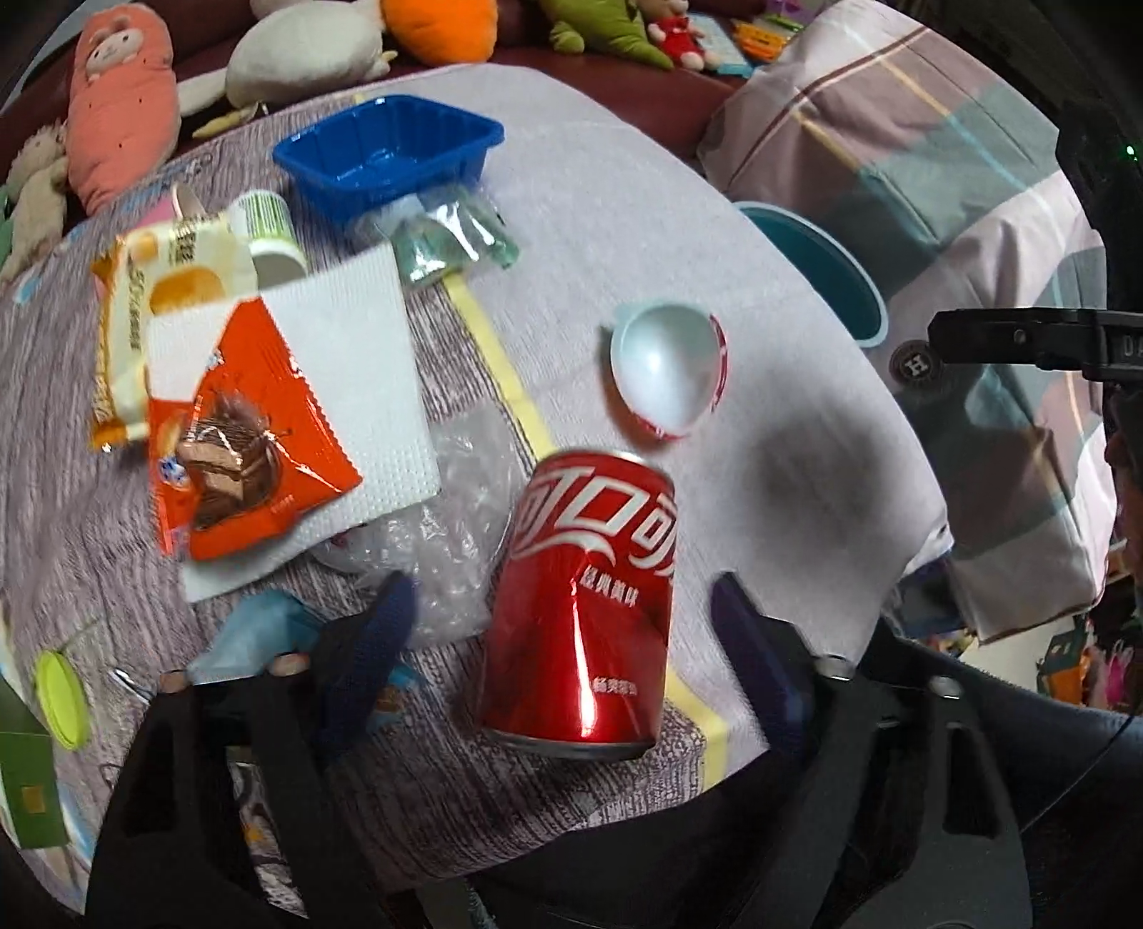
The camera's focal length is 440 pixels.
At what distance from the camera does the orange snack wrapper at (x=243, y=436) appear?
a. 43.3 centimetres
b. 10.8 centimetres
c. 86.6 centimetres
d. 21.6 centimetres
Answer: b
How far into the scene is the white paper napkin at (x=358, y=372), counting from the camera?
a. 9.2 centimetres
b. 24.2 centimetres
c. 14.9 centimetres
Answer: c
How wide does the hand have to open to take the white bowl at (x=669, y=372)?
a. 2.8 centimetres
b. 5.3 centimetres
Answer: b
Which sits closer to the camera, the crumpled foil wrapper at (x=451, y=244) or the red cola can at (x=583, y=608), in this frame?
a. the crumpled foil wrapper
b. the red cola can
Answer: b
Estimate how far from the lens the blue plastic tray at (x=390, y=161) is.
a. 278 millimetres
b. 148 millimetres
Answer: a
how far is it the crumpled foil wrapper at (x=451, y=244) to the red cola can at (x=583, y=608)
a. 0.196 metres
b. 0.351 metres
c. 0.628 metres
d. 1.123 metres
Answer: a
